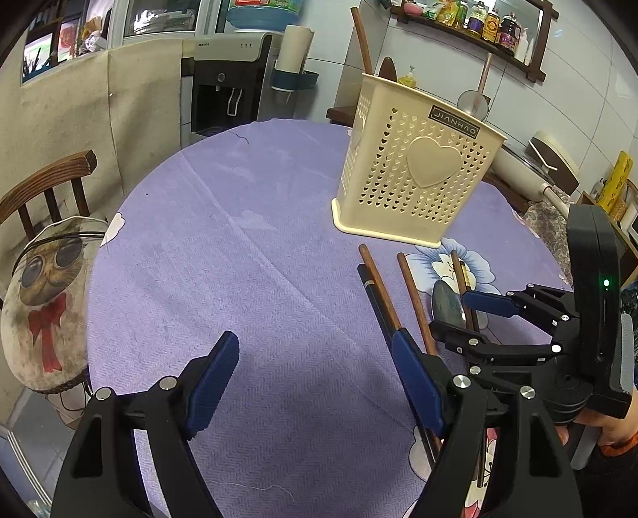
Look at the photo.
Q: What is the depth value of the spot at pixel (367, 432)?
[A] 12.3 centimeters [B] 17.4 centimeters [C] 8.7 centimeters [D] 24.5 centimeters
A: [A] 12.3 centimeters
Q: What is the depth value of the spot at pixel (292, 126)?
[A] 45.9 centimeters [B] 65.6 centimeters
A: [A] 45.9 centimeters
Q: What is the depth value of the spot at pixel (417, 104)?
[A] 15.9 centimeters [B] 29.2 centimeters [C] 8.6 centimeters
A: [A] 15.9 centimeters
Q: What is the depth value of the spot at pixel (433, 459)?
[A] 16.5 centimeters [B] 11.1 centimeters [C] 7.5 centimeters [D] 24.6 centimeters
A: [B] 11.1 centimeters
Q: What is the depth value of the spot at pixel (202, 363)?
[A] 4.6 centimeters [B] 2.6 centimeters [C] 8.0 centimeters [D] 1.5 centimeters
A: [C] 8.0 centimeters
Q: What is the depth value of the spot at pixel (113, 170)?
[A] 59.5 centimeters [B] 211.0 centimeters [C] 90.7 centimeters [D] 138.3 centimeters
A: [A] 59.5 centimeters
